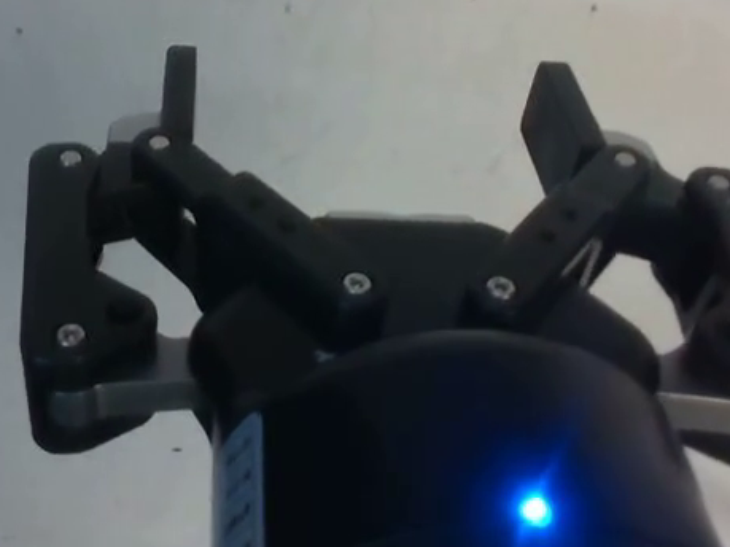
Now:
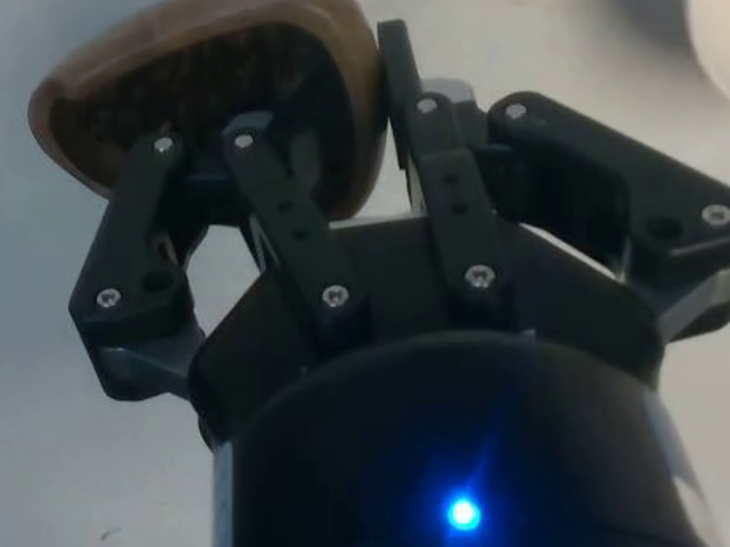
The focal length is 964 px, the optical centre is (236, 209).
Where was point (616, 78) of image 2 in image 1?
out of view
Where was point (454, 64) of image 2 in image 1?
out of view
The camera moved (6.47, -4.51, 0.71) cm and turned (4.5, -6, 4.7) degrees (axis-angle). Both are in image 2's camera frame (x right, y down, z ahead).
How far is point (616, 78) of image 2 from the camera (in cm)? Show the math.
In image 1: out of view, so can't triangulate
Depth by eye ≈ 36.4 cm
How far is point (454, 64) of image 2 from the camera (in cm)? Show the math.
In image 1: out of view, so can't triangulate
Depth by eye ≈ 36.5 cm
